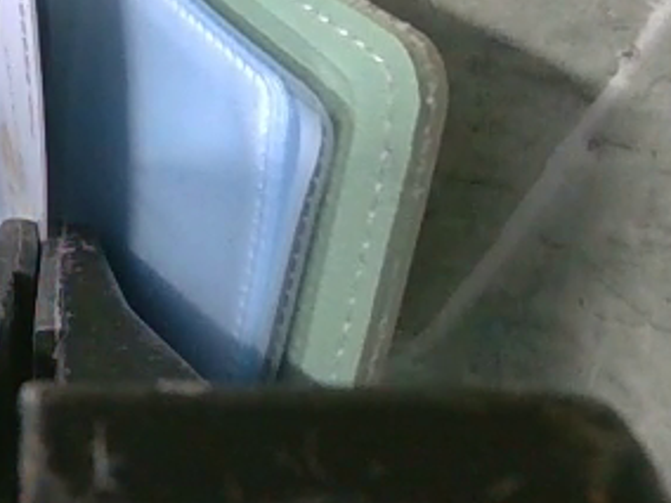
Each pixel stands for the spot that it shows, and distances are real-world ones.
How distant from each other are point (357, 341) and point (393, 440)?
0.259 feet

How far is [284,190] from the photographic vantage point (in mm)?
109

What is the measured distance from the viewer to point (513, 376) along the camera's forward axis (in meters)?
0.116

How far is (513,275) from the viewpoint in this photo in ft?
0.363

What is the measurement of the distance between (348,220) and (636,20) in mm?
34

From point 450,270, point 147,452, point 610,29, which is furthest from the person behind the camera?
point 450,270

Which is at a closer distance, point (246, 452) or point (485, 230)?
point (246, 452)

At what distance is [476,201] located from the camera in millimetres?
111

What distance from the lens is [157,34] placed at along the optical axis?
0.391 ft

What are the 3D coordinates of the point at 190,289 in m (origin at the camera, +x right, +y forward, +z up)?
(-0.018, 0.128, -0.005)

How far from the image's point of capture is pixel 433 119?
101 millimetres

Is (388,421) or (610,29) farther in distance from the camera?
(610,29)

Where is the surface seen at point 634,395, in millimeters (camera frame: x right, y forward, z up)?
(26, 105, -13)

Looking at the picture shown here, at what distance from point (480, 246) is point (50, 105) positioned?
66mm

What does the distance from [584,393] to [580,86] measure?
3.1 cm

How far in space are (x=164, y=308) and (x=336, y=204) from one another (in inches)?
1.40

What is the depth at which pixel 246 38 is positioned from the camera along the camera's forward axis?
4.38 inches

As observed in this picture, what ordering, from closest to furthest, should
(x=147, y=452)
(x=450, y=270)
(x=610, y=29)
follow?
(x=147, y=452) < (x=610, y=29) < (x=450, y=270)

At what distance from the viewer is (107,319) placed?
102mm

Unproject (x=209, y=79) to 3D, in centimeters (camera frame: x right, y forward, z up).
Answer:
(-1.4, 11.4, 1.9)

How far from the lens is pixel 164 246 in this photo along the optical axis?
0.130 m

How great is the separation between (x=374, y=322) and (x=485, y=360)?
0.043 ft

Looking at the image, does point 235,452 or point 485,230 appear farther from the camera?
point 485,230
